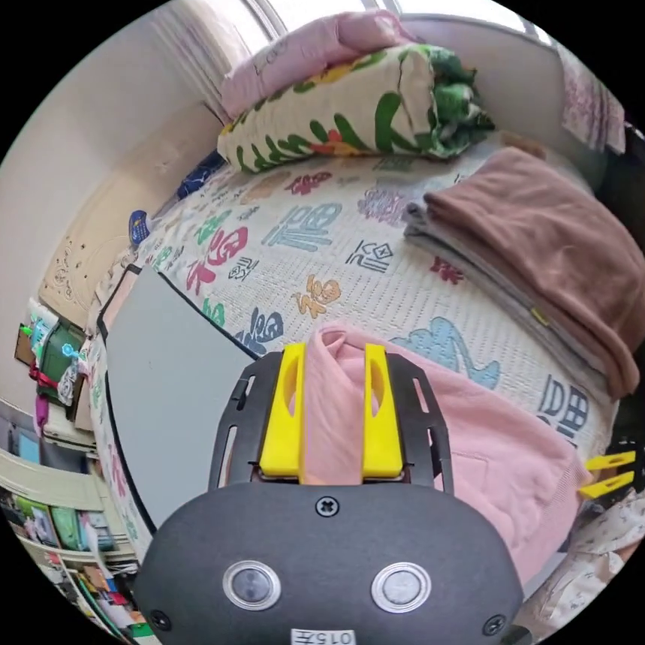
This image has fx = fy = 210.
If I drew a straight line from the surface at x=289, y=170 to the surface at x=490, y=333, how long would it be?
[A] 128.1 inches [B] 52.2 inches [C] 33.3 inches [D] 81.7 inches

C

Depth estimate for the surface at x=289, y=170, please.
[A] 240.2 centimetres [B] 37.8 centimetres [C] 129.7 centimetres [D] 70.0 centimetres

D

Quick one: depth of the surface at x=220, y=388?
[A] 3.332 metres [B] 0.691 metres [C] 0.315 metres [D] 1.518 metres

C

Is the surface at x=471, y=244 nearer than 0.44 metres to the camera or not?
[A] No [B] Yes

B

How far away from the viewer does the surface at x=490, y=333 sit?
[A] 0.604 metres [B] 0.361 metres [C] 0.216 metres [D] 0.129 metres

C

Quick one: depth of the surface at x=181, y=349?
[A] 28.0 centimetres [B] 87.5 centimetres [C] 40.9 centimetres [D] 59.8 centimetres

C

